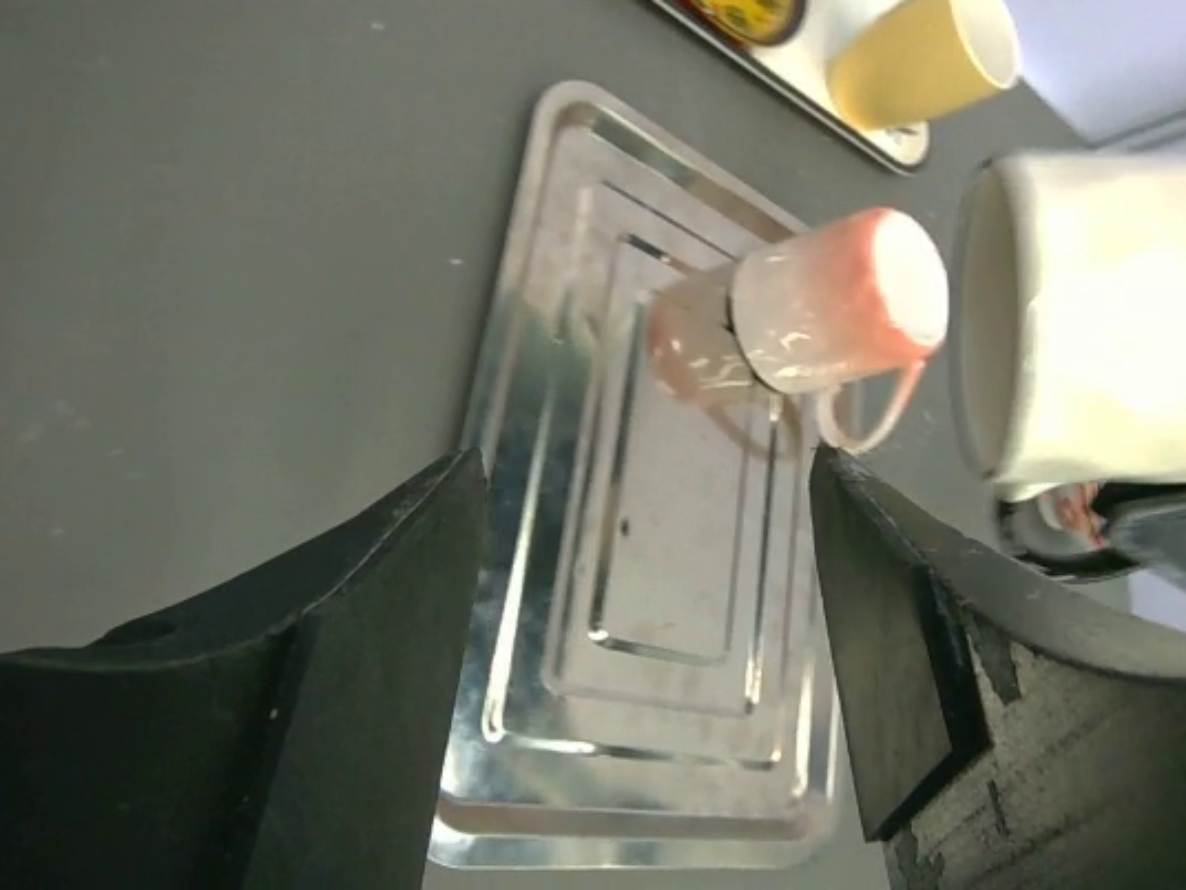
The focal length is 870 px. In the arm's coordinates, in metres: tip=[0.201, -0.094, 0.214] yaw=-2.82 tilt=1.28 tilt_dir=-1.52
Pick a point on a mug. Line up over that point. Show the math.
Mug: pixel (1147, 337)
Where the gripper would land: (258, 551)
Error right in the image: about 0.107 m
Error up in the image: about 0.036 m
Image right, in the arm's axes = (cos(yaw), sin(yaw)) = (cos(-2.82), sin(-2.82)) = (-0.949, -0.316)
Image up, in the arm's axes = (-sin(yaw), cos(yaw)) = (0.316, -0.949)
Move = error right * image right + error up * image up = 0.107 * (-0.949, -0.316) + 0.036 * (0.316, -0.949) = (-0.090, -0.068) m
Target = tip + move = (0.201, -0.094) + (-0.090, -0.068) = (0.111, -0.162) m
Distance to move = sqrt((-0.090)^2 + (-0.068)^2) = 0.113 m
Lined up before moving (within 0.02 m)? 0.113 >= 0.02, so no
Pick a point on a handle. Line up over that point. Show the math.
Handle: pixel (828, 419)
Where the gripper would land: (258, 551)
Error right in the image: about 0.306 m
Error up in the image: about 0.092 m
Image right, in the arm's axes = (cos(yaw), sin(yaw)) = (cos(-2.82), sin(-2.82)) = (-0.949, -0.316)
Image up, in the arm's axes = (-sin(yaw), cos(yaw)) = (0.316, -0.949)
Move = error right * image right + error up * image up = 0.306 * (-0.949, -0.316) + 0.092 * (0.316, -0.949) = (-0.261, -0.184) m
Target = tip + move = (0.201, -0.094) + (-0.261, -0.184) = (-0.060, -0.278) m
Distance to move = sqrt((-0.261)^2 + (-0.184)^2) = 0.319 m
Lined up before moving (within 0.02 m)? 0.319 >= 0.02, so no
